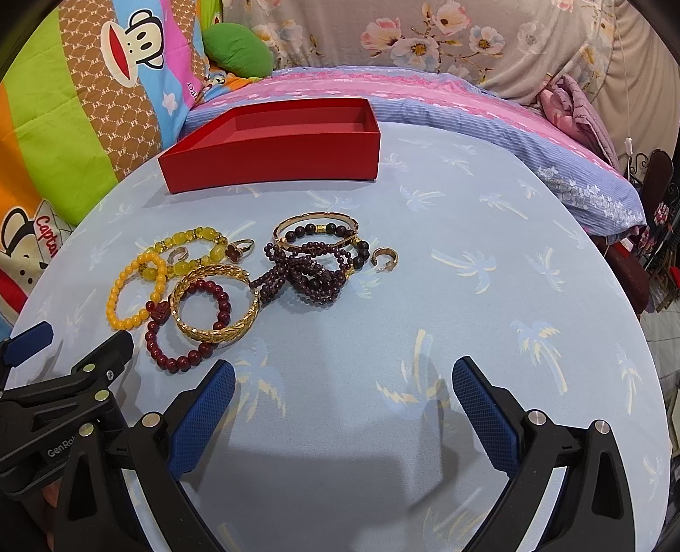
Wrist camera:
Q: Estimate depth: point (415,383). Tell me briefly.
A: Around 12.2 cm.
Q: How much is the distance from point (415,383) to point (294,476)? Answer in a sentence.
A: That's roughly 7.3 cm.
Q: Point (512,277) and point (181,238): distance? Tell me briefly.
A: Approximately 26.2 cm.
Q: Give the depth of point (561,368) relative to the camera. Tell me briefly.
A: 11.7 cm from the camera.
Q: depth from camera for point (426,136)
Tell me briefly.
A: Roughly 37.5 cm from the viewpoint.
Q: I'd like the distance from the camera to point (455,207). Tell me briefly.
A: Close to 22.8 cm.
Q: depth from camera for point (181,238)
Tell me briefly.
A: About 19.8 cm.
Q: Which object lies further away from the lens, point (512,277) or point (294,476)? Answer in a sentence.
A: Point (512,277) is further away.
